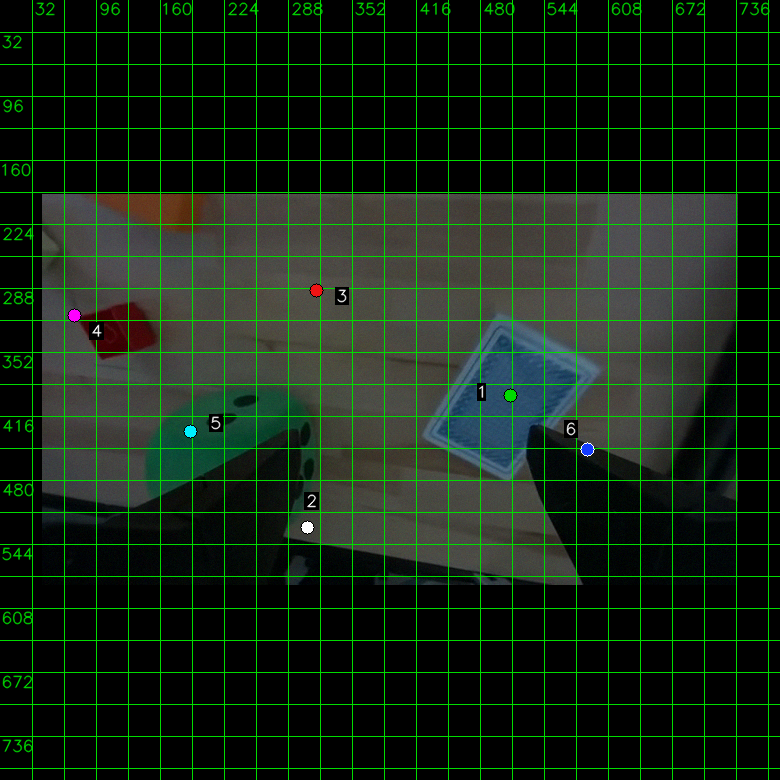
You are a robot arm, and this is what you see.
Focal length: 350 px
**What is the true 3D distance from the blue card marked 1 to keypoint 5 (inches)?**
about 7.5 in

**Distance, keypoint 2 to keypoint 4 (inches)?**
about 9.8 in

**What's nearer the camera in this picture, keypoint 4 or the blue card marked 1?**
the blue card marked 1

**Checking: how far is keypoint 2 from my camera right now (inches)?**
about 12.3 in

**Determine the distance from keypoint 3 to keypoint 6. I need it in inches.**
about 7.2 in

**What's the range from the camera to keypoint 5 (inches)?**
about 8.1 in

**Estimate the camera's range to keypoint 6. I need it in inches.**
about 3.4 in

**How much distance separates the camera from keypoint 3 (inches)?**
about 8.8 in

